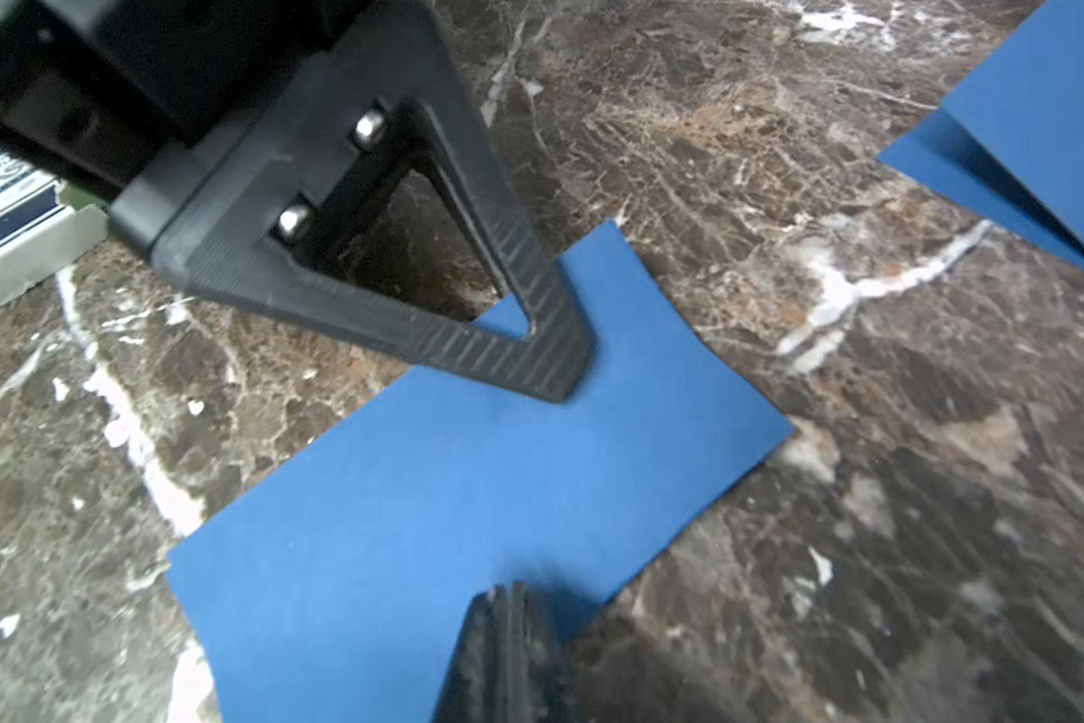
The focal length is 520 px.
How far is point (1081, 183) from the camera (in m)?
0.126
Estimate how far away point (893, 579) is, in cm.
9.7
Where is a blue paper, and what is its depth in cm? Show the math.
Pixel: (468, 486)
Endpoints: (222, 710), (696, 338)
Apparent size = √((696 − 222)² + (710 − 338)²) = 603 px
Real size ≈ 12.1 cm
Distance from the camera = focal length × real size / apparent size = 520 × 12.1 / 603 = 10.4 cm
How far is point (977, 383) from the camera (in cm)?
11.4
